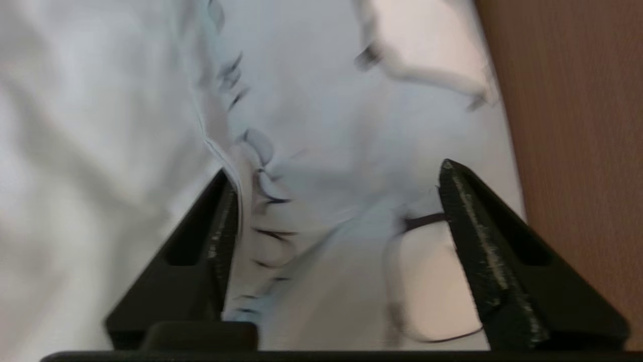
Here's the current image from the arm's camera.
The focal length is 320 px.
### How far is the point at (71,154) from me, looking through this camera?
188 millimetres

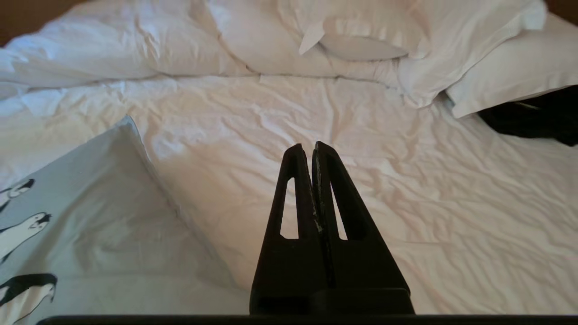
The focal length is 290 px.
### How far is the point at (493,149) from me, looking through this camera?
878 millimetres

